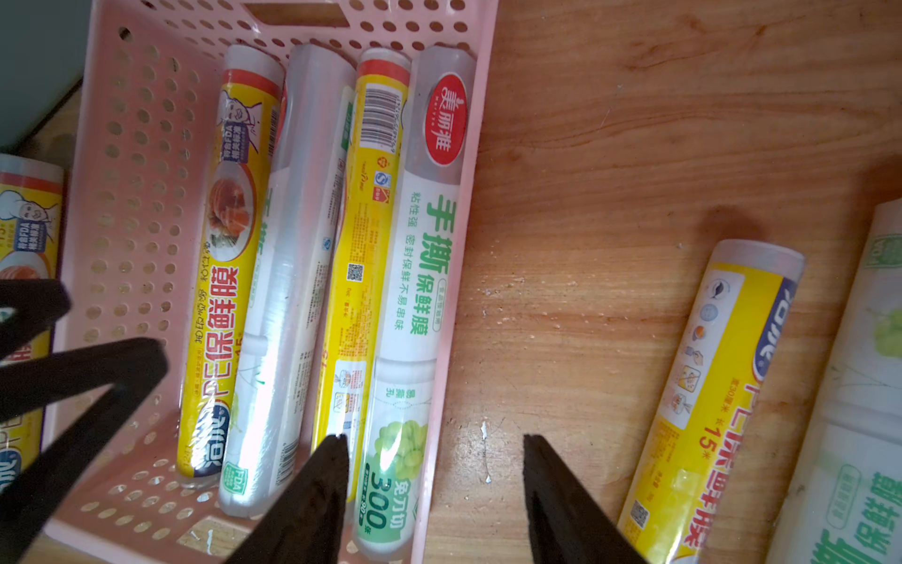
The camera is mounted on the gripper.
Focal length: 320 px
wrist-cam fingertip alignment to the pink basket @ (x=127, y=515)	Left by 0.214 m, down by 0.143 m
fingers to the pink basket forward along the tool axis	0.059 m
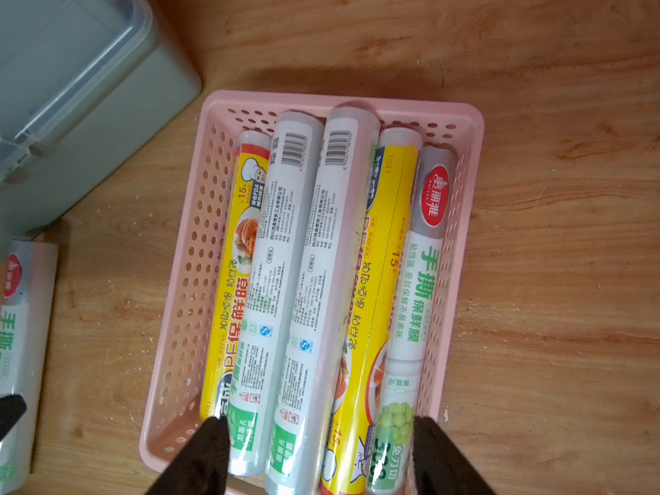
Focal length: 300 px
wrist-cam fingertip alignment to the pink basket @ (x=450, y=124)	Right by 0.102 m, up by 0.072 m
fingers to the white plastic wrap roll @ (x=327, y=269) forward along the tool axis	0.158 m
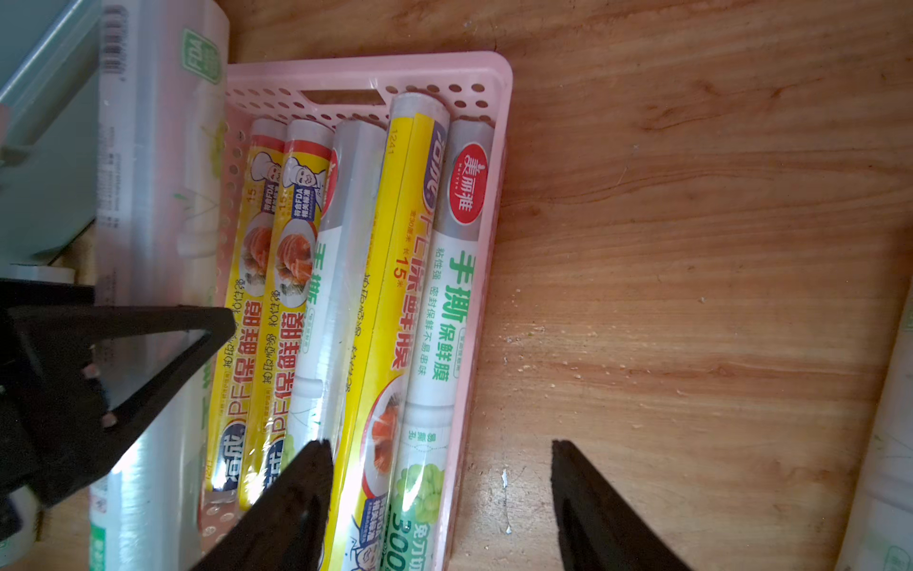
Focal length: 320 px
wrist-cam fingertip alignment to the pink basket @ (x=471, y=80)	Right by 0.012 m, up by 0.102 m
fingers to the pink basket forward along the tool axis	0.163 m
